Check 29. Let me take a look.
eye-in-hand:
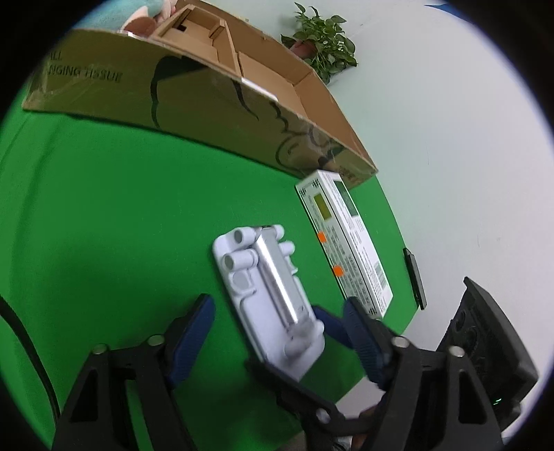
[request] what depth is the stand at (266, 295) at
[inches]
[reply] 5
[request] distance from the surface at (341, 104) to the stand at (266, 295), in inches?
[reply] 41
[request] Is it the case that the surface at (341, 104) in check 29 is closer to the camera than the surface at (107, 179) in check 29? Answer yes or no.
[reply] No
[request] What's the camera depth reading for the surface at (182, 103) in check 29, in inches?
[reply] 5
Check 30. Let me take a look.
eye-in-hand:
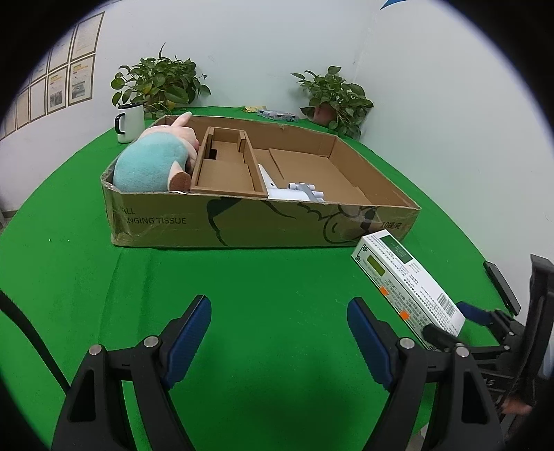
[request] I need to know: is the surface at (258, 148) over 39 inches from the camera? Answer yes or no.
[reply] No
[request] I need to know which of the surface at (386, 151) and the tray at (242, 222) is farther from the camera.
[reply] surface at (386, 151)
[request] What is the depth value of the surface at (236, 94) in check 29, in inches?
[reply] 5
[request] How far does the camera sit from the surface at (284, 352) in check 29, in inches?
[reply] 5
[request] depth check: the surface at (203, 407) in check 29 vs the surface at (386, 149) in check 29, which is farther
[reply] surface at (386, 149) in check 29
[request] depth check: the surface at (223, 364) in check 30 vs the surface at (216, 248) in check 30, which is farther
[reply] surface at (216, 248) in check 30
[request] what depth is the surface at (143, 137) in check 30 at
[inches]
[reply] 8
